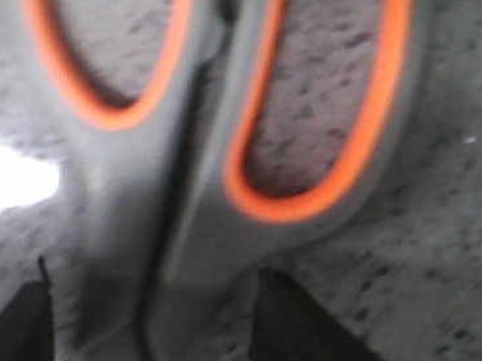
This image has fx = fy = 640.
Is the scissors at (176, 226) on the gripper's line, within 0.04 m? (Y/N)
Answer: Y.
